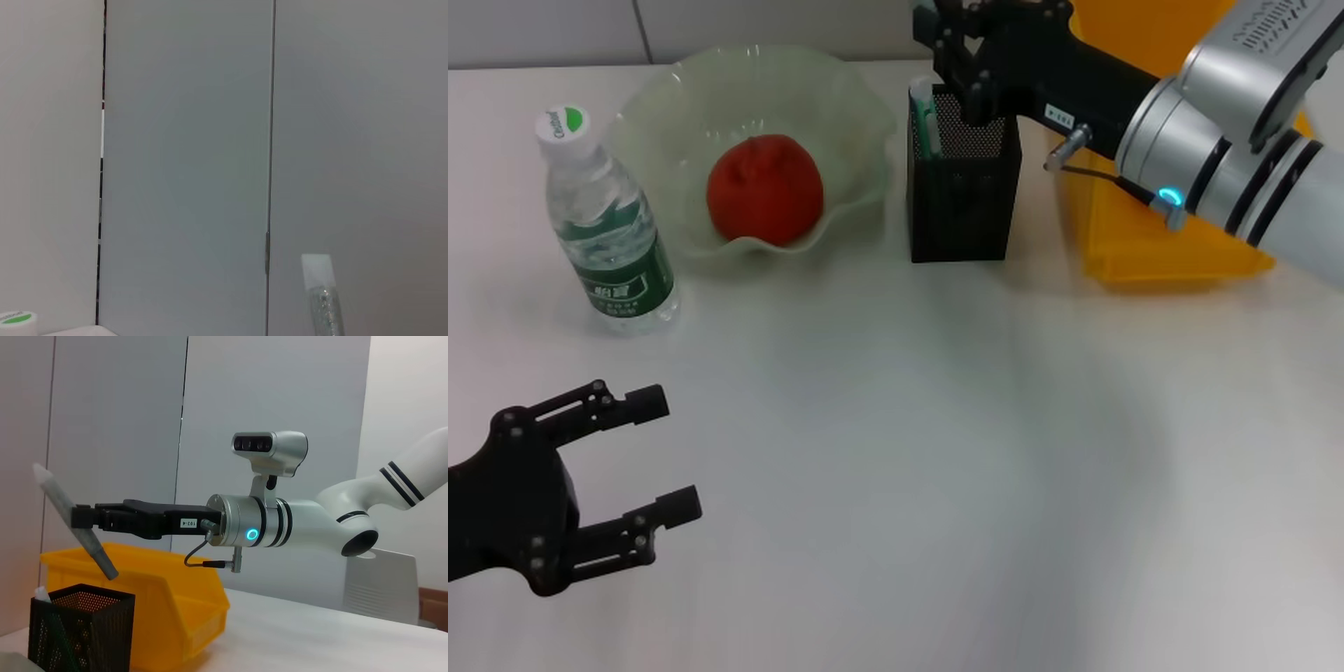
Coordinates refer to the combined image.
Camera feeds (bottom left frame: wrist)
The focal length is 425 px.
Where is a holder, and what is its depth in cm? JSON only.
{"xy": [82, 630], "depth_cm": 38.7}
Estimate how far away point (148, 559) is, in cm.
64.9
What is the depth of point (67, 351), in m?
0.642
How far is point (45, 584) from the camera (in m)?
0.652
